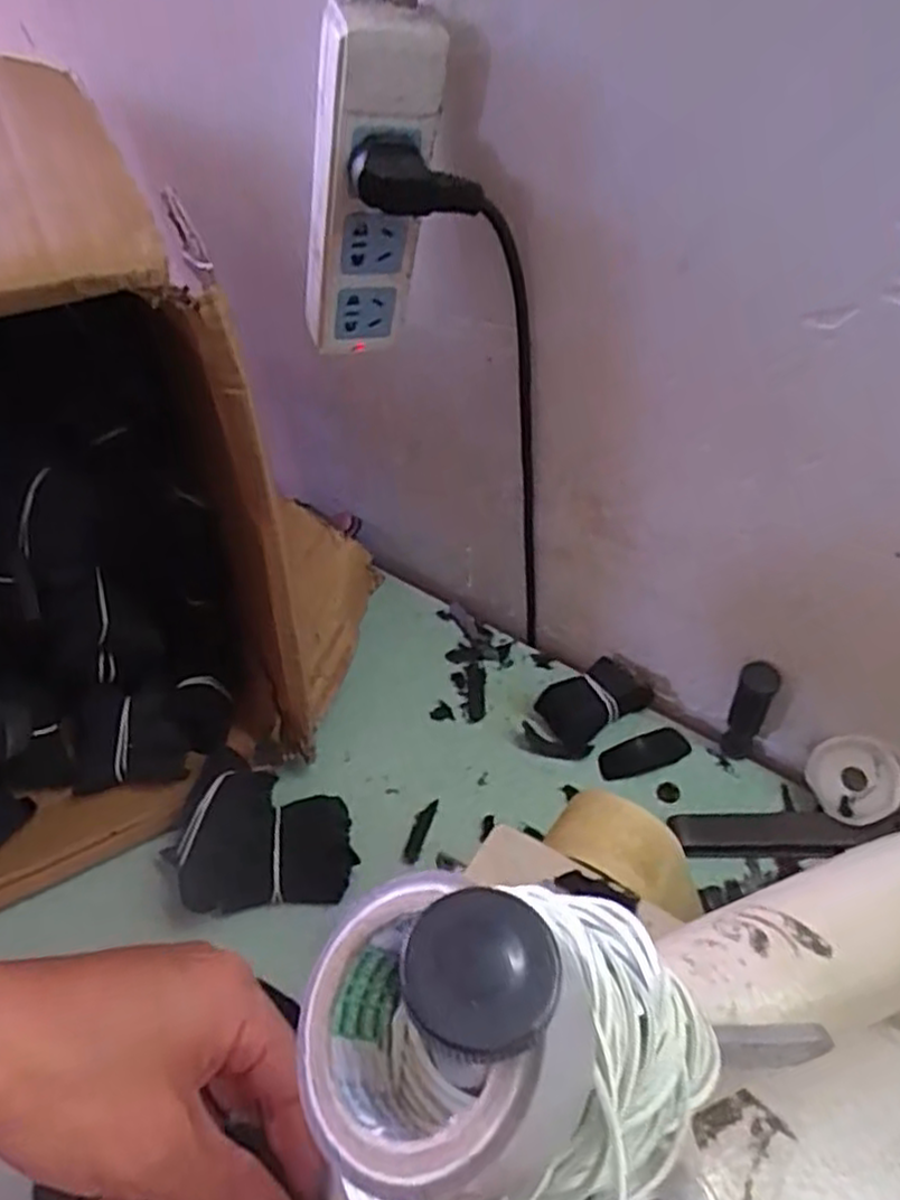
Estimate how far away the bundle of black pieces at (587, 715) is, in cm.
55.9
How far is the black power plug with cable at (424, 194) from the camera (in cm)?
49.4
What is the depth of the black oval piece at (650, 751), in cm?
54.5
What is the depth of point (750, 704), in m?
0.512
